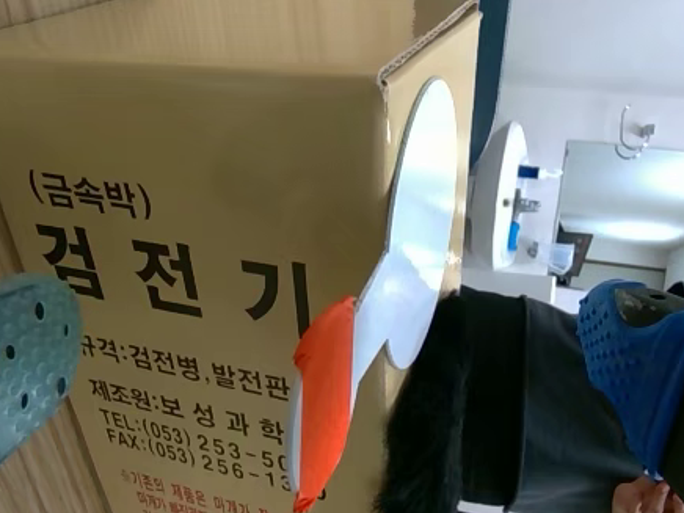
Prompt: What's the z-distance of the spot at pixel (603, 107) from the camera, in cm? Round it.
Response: 245 cm

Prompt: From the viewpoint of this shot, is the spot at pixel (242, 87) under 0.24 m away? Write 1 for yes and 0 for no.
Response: 1

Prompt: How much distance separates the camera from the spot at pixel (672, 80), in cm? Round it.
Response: 225 cm

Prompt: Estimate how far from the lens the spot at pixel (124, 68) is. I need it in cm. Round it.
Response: 12 cm

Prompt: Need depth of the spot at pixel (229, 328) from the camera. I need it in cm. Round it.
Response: 15 cm

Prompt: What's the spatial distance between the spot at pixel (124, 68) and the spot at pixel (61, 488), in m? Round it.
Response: 0.14 m

